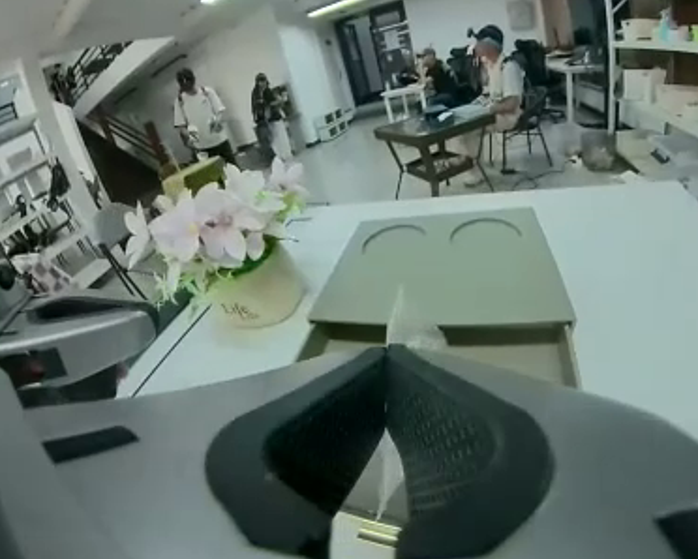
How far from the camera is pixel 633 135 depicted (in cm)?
132.4

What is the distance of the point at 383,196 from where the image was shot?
2.564 meters

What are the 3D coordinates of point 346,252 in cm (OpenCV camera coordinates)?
(-0.4, -3.3, 35.6)

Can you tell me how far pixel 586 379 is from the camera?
196 mm

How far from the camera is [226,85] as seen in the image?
14.233 ft

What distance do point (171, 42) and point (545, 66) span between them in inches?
238.30

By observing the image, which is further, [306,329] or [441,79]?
[441,79]

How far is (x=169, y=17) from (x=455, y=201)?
5098 millimetres

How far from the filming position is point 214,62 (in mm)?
4084

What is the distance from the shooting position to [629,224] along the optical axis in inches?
11.37

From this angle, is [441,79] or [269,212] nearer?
[269,212]

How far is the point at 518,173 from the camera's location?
78.83 inches

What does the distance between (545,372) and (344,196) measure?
277.2 cm

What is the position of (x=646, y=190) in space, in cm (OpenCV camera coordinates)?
(50.0, -12.1, 31.5)

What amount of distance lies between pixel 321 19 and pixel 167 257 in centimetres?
648.4

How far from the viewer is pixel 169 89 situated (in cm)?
443.6

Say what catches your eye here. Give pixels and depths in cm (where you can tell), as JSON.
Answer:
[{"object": "package", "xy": [408, 332]}, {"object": "lid", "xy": [449, 272], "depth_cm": 27.6}]

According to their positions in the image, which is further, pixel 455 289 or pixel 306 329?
pixel 306 329
